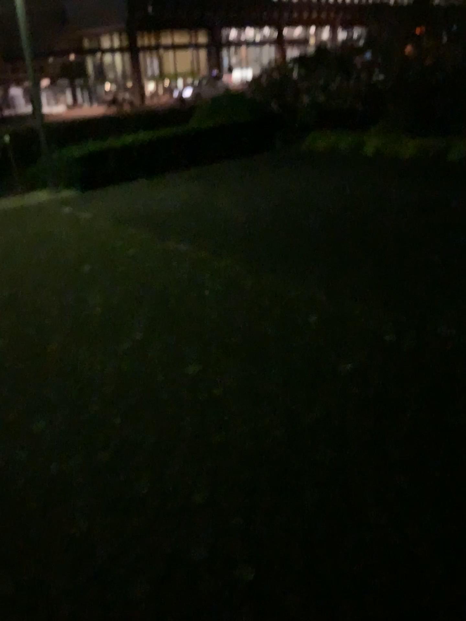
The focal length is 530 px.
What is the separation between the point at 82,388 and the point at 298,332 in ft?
4.62

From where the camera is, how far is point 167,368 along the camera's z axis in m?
3.18

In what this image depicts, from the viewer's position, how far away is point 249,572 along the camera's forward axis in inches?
74.9

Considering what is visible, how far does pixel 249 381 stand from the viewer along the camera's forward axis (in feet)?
9.86

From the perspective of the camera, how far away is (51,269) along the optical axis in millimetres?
4977

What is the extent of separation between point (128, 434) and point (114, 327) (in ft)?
4.00

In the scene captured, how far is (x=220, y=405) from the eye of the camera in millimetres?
2816

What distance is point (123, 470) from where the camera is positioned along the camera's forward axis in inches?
95.4

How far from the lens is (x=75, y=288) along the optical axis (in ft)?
14.6

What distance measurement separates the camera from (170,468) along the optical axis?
2.41 metres

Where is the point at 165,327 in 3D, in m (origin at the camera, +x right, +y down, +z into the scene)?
(-0.47, 0.17, 3.68)

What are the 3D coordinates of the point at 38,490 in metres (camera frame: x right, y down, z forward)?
(-0.86, 0.83, 2.34)

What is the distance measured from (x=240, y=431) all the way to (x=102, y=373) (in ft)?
3.37

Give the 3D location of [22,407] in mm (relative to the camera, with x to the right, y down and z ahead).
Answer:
(-1167, 577, 2922)

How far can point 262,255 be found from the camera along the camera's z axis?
4.90 meters
